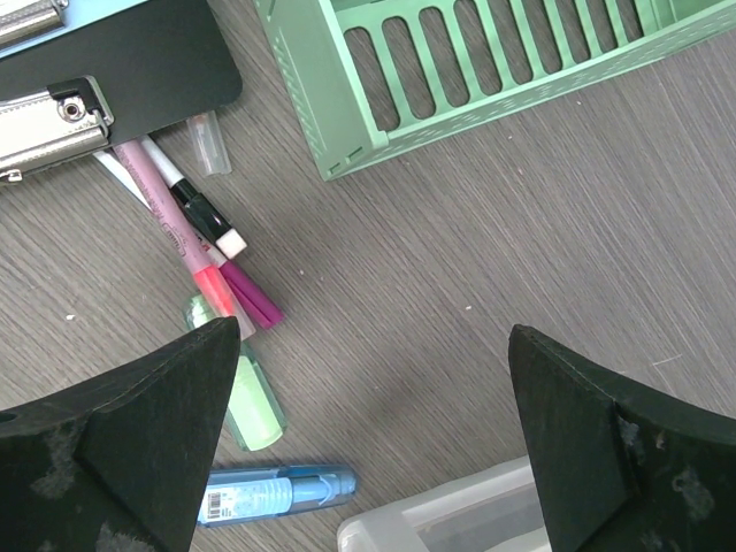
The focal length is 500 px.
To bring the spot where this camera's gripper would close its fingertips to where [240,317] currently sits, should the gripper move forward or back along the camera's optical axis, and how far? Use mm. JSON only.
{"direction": "forward", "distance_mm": 94}

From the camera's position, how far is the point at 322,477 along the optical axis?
27.0 cm

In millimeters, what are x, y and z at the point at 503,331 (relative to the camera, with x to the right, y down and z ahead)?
(85, 35, 310)

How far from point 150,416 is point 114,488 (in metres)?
0.015

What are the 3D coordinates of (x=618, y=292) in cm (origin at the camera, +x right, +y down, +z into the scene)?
(17.2, 1.1, 33.6)

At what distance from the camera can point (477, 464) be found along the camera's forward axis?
1.013 feet

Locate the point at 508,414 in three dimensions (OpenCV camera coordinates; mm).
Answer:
(90, 88, 314)

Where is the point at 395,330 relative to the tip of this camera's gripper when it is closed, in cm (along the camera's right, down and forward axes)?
(1.5, 1.4, 13.9)

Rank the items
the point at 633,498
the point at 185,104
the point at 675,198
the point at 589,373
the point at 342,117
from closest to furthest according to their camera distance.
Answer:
1. the point at 633,498
2. the point at 589,373
3. the point at 342,117
4. the point at 185,104
5. the point at 675,198

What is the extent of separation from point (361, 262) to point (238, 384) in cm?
9.2

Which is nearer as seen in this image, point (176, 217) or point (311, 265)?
point (176, 217)

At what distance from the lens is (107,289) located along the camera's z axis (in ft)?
0.799

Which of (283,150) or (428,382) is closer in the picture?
(283,150)

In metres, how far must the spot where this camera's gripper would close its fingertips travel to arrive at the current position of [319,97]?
0.125

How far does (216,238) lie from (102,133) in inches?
2.59

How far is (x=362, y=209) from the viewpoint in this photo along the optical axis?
0.919 feet

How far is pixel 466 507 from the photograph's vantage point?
0.290m

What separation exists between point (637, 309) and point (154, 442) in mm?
335

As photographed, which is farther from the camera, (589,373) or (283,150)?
(283,150)

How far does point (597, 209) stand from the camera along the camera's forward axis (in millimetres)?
328

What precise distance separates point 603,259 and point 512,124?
11.0 cm

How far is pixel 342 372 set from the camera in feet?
0.920

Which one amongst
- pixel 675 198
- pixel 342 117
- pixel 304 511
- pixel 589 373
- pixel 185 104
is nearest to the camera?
pixel 589 373

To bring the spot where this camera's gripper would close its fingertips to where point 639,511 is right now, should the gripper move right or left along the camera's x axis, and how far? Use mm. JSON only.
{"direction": "right", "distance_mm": 41}

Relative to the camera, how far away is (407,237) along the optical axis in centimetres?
28.9

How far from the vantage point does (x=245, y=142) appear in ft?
0.853

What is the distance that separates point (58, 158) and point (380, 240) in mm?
159
